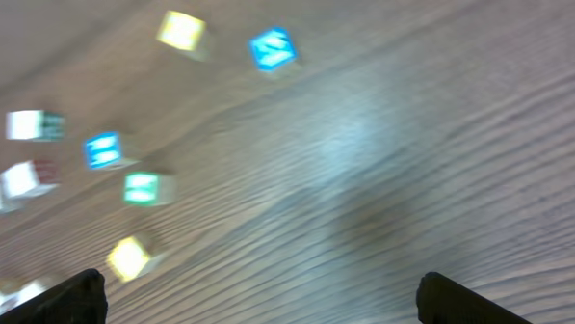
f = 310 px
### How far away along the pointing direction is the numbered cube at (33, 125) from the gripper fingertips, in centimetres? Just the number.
24.7

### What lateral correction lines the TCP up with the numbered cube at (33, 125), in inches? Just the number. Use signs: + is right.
-10.0

